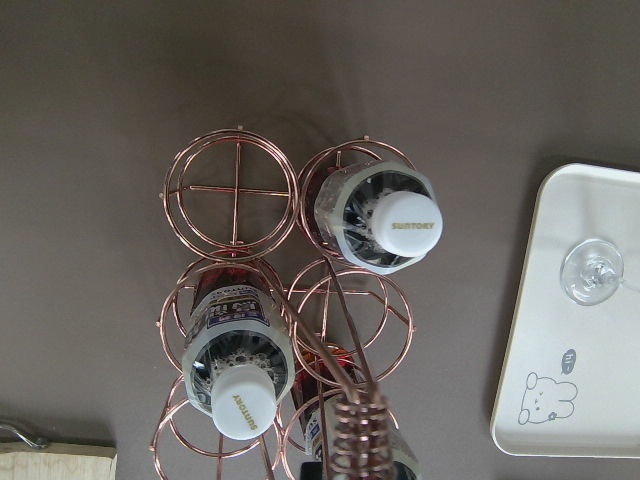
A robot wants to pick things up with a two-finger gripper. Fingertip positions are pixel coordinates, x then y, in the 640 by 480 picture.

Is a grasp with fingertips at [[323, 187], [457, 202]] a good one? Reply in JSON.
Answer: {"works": true}

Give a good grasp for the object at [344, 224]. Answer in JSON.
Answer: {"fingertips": [[326, 179], [450, 249]]}

